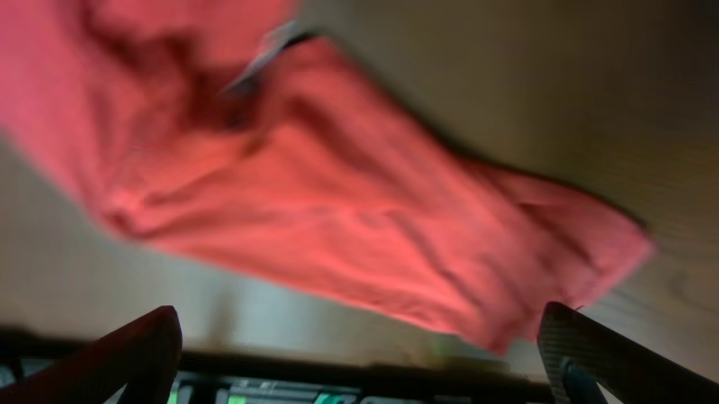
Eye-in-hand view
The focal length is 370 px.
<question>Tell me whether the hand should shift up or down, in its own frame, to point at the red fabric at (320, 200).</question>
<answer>Down</answer>
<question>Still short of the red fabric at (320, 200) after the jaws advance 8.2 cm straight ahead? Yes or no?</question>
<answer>Yes</answer>
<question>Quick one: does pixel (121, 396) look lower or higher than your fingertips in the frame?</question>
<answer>Lower</answer>
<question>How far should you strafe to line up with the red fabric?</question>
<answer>2.5 cm to the left</answer>
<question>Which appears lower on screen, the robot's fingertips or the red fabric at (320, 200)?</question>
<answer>The robot's fingertips</answer>
